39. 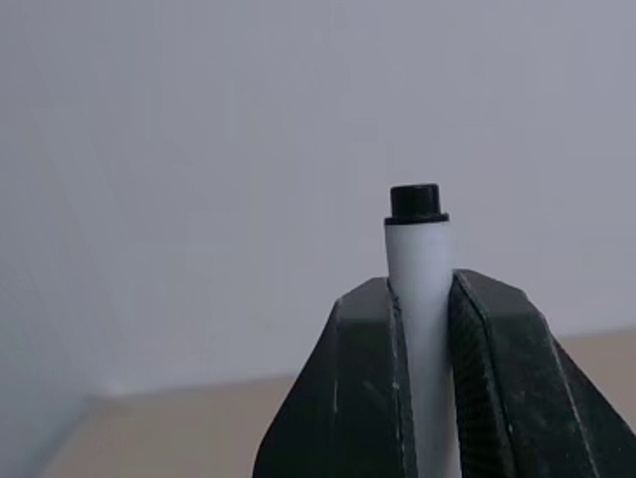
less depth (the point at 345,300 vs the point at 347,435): The point at 347,435
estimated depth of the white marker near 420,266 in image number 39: 93 mm
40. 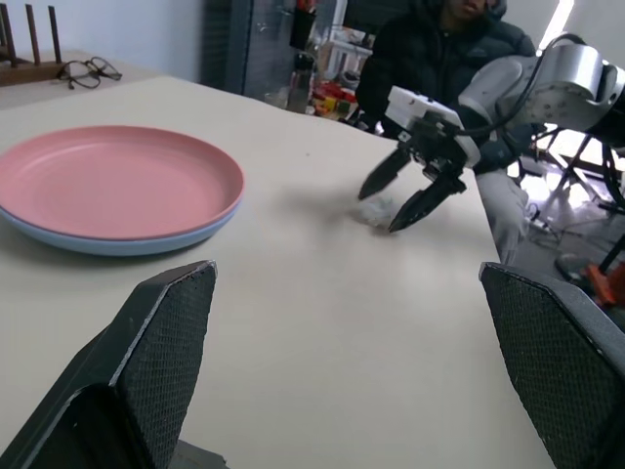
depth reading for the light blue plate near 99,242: 251 mm
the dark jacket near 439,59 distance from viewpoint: 1051 mm
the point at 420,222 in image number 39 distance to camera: 94 mm
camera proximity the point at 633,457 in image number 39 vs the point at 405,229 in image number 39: The point at 633,457 in image number 39
